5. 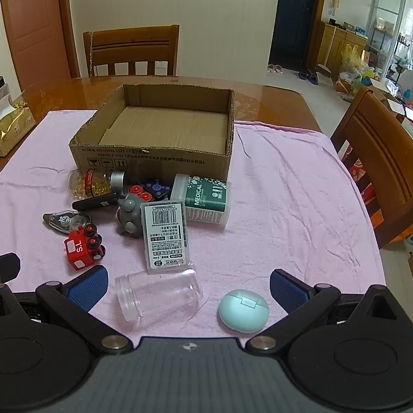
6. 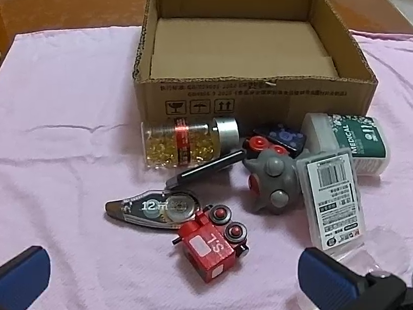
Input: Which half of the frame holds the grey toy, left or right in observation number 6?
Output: Right.
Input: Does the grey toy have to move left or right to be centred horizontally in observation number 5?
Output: Right.
